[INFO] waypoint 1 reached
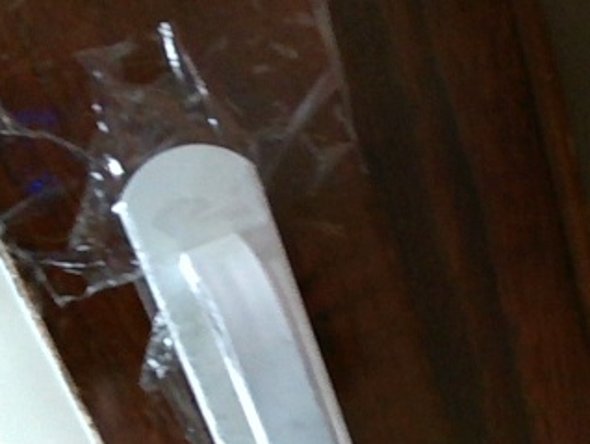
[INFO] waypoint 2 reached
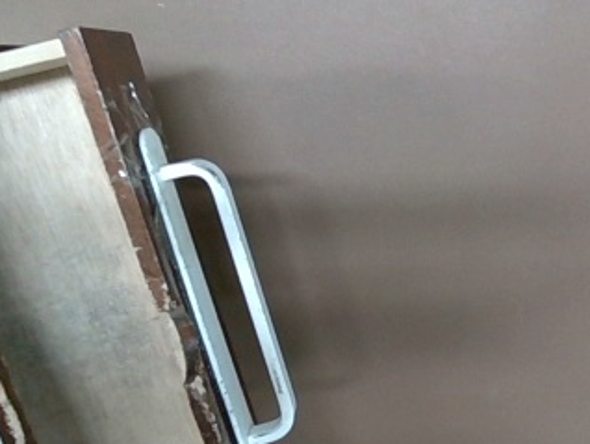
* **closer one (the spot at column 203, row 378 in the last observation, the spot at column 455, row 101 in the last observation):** The spot at column 203, row 378 in the last observation.
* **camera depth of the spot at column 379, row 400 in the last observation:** 59.9 centimeters.
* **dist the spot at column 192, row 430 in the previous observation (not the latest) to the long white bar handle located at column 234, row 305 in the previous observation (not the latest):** 12.9 centimeters.
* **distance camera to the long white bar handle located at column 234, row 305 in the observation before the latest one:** 14.3 centimeters.
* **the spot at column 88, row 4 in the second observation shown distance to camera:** 54.1 centimeters.
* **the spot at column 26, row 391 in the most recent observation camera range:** 42.6 centimeters.
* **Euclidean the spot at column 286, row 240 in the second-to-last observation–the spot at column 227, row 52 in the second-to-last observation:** 6.4 centimeters.
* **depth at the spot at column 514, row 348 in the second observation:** 57.2 centimeters.
